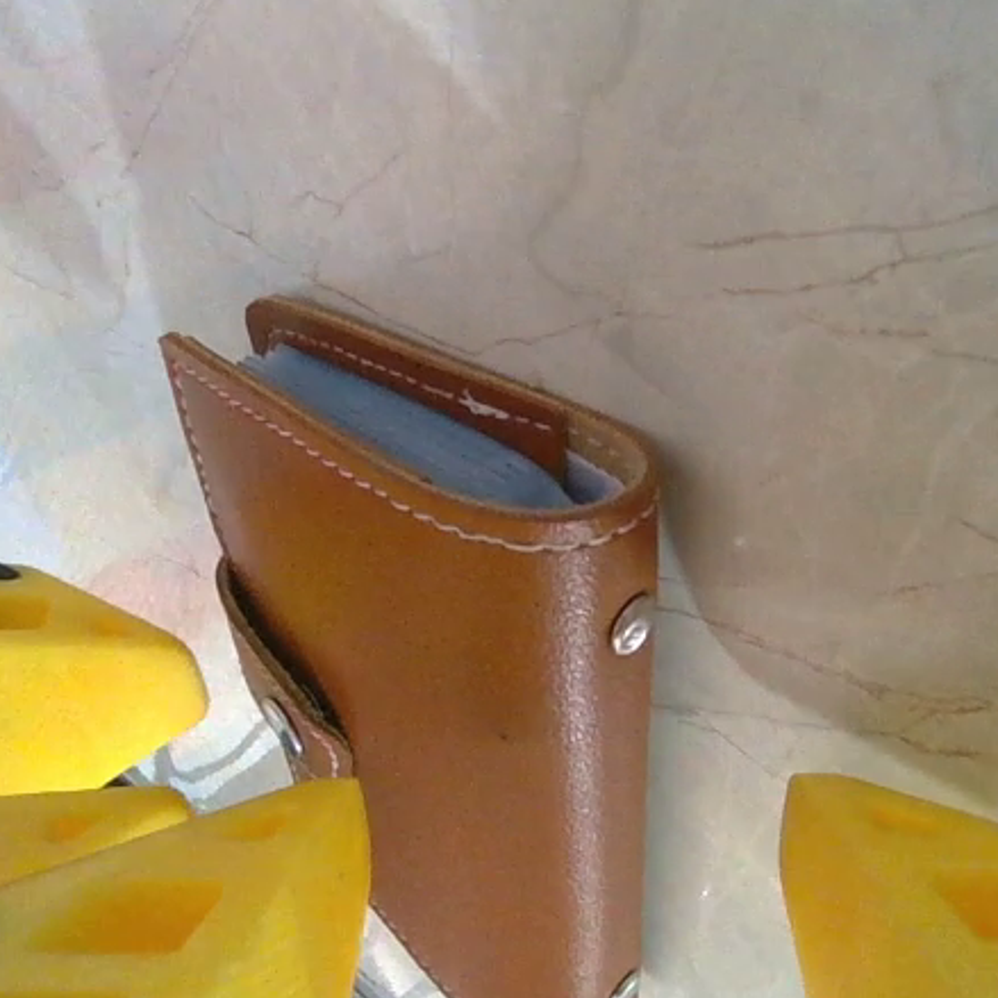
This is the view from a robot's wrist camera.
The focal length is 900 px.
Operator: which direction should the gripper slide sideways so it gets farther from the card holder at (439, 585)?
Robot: right
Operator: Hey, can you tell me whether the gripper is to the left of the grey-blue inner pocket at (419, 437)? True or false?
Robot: False
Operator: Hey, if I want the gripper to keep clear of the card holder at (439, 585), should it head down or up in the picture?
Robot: down
